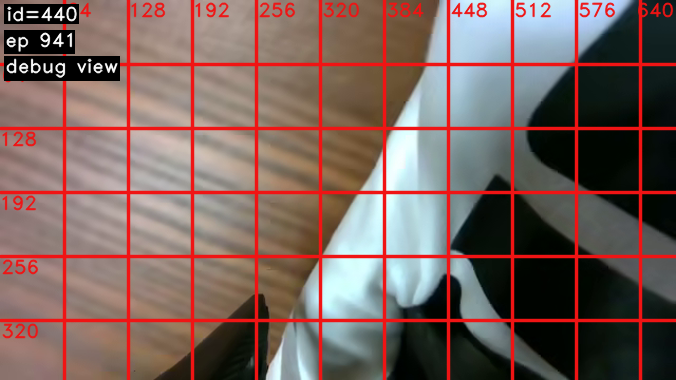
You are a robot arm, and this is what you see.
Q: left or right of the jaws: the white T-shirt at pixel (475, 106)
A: right
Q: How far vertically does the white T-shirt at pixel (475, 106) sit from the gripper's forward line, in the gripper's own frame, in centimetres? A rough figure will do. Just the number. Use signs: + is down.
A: -6
